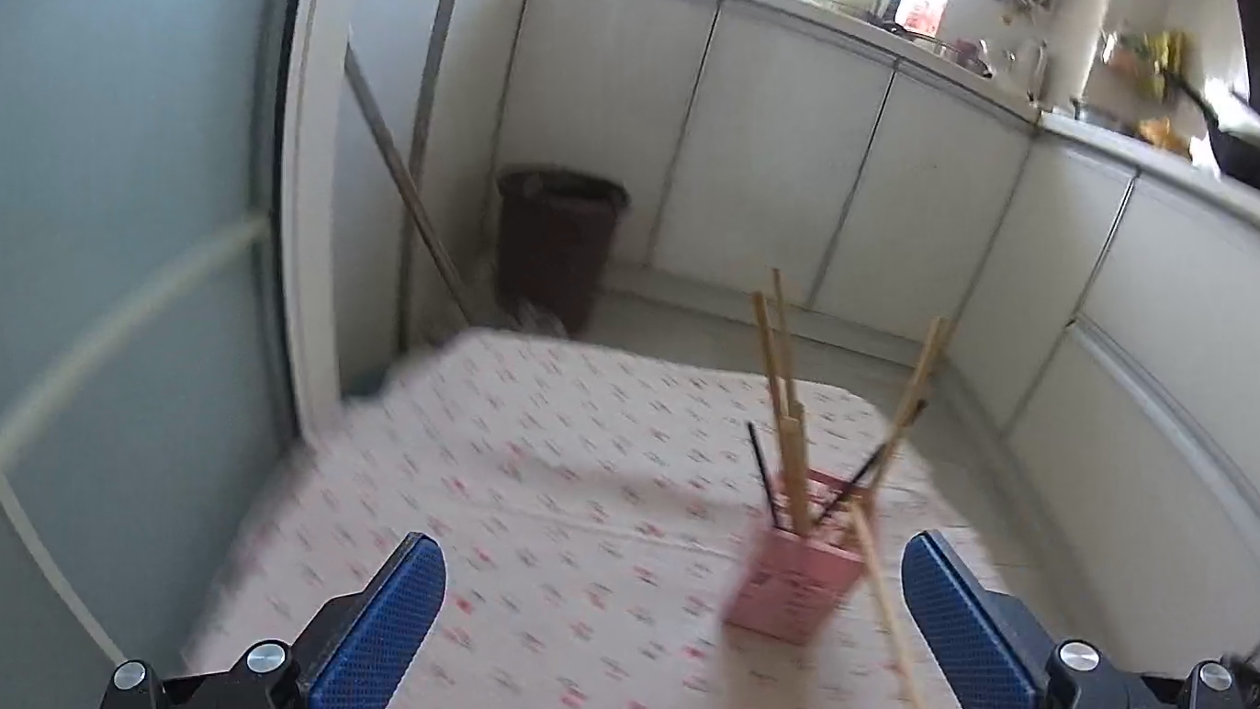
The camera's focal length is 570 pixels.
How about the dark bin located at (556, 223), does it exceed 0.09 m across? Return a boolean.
true
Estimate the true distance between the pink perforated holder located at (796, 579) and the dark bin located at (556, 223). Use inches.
31.2 in
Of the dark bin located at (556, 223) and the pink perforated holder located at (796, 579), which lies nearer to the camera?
the pink perforated holder
